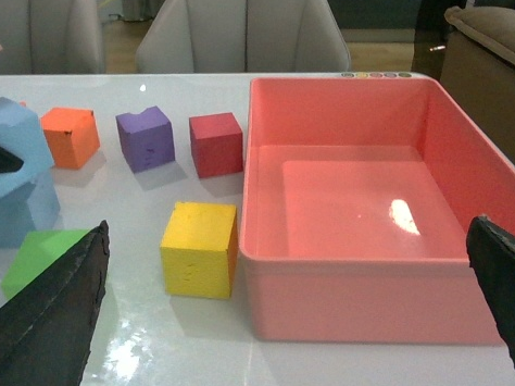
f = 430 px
**Along the approach vector, what's the offset from the TCP to the steel blue block located at column 17, row 208 (cm)?**
The forward distance from the fingertips along the gripper's axis to the steel blue block located at column 17, row 208 is 26.1 cm.

**Q: lateral offset of the steel blue block located at column 17, row 208 from the end effector's fingertips. Give it in cm.**
The TCP must translate sideways to align with the steel blue block located at column 17, row 208, by 22.8 cm left.

